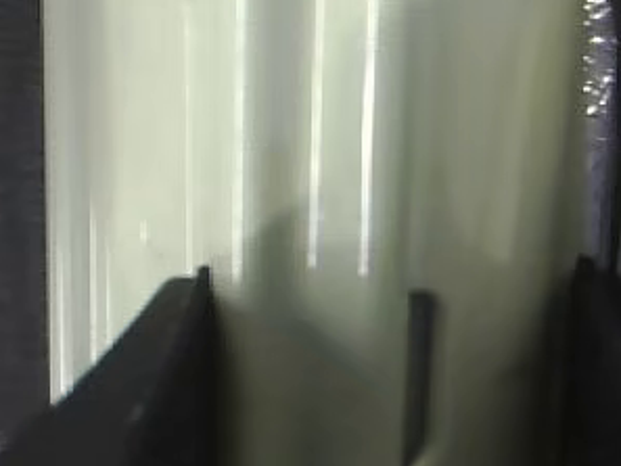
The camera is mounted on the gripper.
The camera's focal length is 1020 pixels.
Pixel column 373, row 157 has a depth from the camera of 9.2 cm.
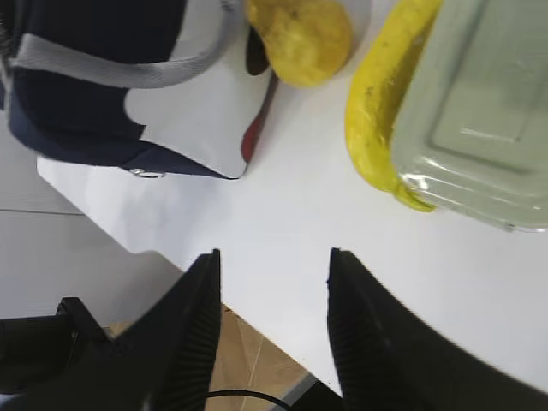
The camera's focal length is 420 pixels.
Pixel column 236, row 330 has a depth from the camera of 159.7 cm.
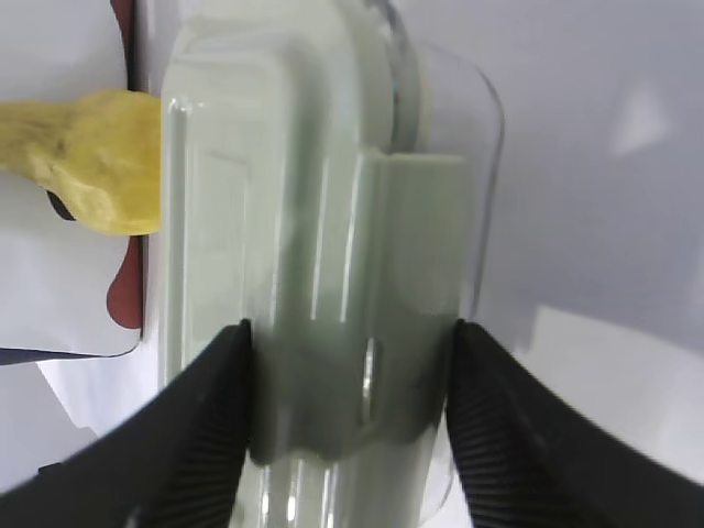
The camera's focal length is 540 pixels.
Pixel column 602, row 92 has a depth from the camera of 11.9 cm.
